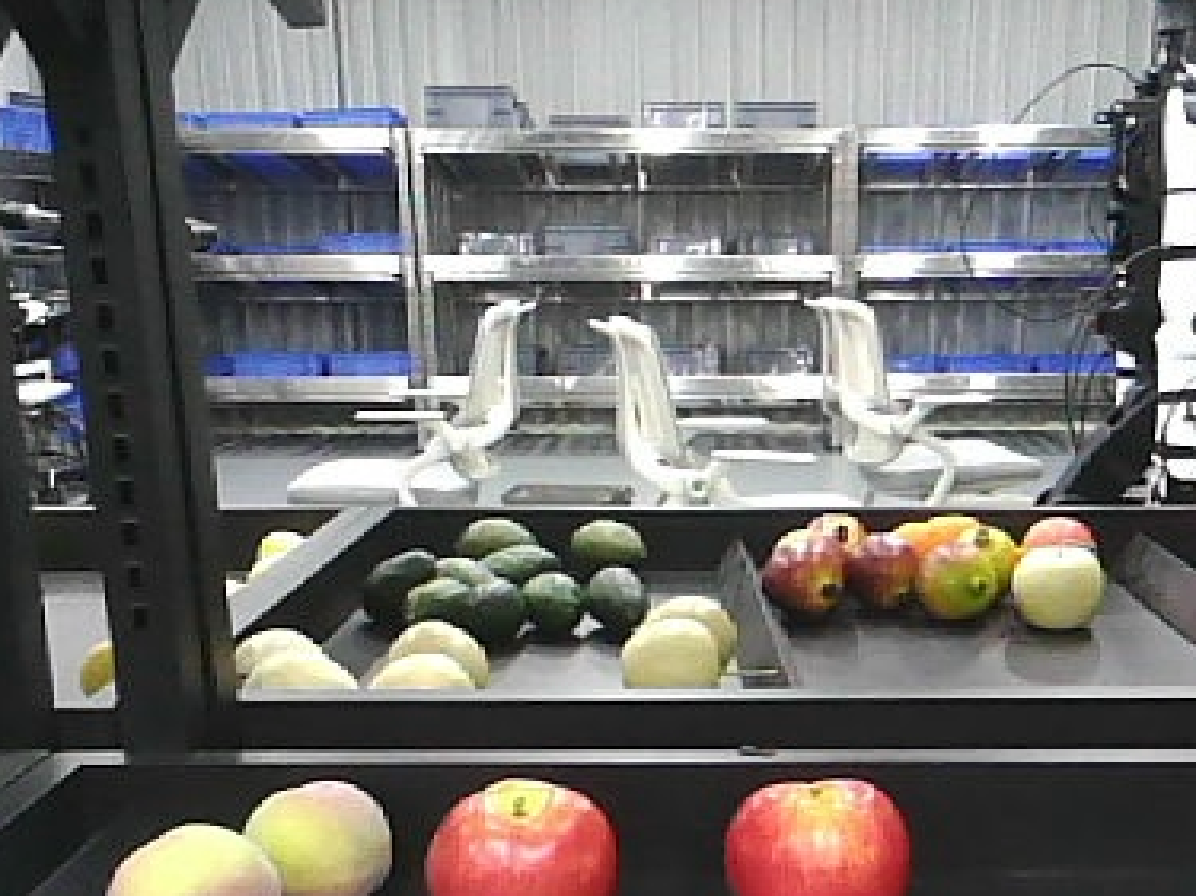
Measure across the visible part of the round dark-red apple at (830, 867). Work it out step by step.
Actual size ≈ 9.6 cm
Edge pixels: (725, 867), (910, 867)
Apparent size = 910 − 725 = 185 px
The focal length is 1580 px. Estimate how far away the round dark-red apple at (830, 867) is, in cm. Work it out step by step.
Depth = focal length × actual size ÷ apparent size = 1580 × 9.6 ÷ 185 = 82.0 cm
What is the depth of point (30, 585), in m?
0.994
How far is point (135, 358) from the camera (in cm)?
88.6
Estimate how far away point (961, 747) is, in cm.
102.8
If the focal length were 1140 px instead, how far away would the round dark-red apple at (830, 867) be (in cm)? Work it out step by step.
Depth = focal length × actual size ÷ apparent size = 1140 × 9.6 ÷ 185 = 59.2 cm
